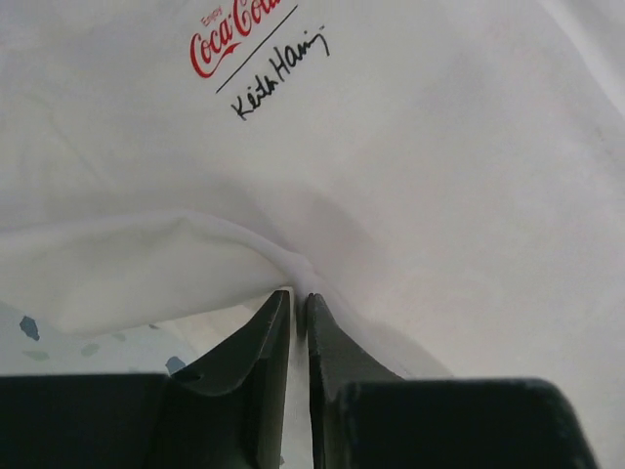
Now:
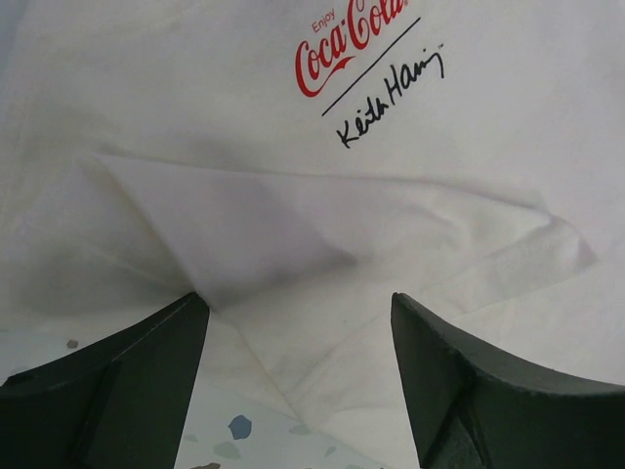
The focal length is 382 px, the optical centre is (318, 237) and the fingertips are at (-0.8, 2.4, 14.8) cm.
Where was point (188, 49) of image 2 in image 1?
[105, 46]
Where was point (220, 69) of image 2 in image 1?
[130, 60]
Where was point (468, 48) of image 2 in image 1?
[350, 27]
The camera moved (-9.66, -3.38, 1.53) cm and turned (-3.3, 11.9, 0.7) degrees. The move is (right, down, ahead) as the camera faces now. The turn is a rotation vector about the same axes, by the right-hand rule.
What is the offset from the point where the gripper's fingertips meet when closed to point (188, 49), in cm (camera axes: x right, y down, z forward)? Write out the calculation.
Match in image 1: (105, 46)
Lens distortion: small
Corrected for the turn = (105, 46) rotated by (3.3, -11.9, -0.7) degrees = (-28, -13)
Disparity in x = -28 - 188 = -216 px
Pixels from centre = -28 - 318 = -346 px
Depth = (focal length · move right - pixels from centre · move ahead) / disparity = (382 · (-9.66) - (-346) · 1.53) / (-216) = (-3690.12 - (-529.38)) / (-216) = -3160.74 / (-216) = 14.6 cm
Right of the camera = (x - centre x) · depth / focal length = (188 - 318) · 14.6 / 382 = -5.0 cm
Down from the camera = (y - centre y) · depth / focal length = (49 - 237) · 14.6 / 382 = -7.2 cm
Offset = (right, down, depth) - fingertips = (-5.0, -7.2, 14.6) - (-0.8, 2.4, 14.8) = (-4.2, -9.6, -0.2) cm
Between the fingers? no
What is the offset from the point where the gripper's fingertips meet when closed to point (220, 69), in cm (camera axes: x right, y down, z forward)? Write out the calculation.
Match in image 1: (130, 60)
Lens distortion: small
Corrected for the turn = (130, 60) rotated by (3.3, -11.9, -0.7) degrees = (7, 8)
Disparity in x = 7 - 220 = -213 px
Pixels from centre = 7 - 318 = -311 px
Depth = (focal length · move right - pixels from centre · move ahead) / disparity = (382 · (-9.66) - (-311) · 1.53) / (-213) = (-3690.12 - (-475.83)) / (-213) = -3214.29 / (-213) = 15.1 cm
Right of the camera = (x - centre x) · depth / focal length = (220 - 318) · 15.1 / 382 = -3.9 cm
Down from the camera = (y - centre y) · depth / focal length = (69 - 237) · 15.1 / 382 = -6.6 cm
Offset = (right, down, depth) - fingertips = (-3.9, -6.6, 15.1) - (-0.8, 2.4, 14.8) = (-3.1, -9.0, 0.3) cm
Between the fingers? no
